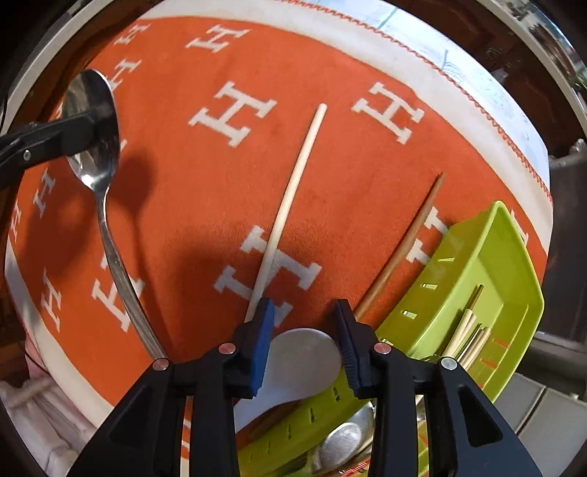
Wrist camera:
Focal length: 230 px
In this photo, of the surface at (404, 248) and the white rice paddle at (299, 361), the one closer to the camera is the white rice paddle at (299, 361).
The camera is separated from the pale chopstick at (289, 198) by twelve centimetres.
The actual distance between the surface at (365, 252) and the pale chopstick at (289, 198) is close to five centimetres.
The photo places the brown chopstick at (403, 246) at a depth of thirteen centimetres.
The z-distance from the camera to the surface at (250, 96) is twelve centimetres.
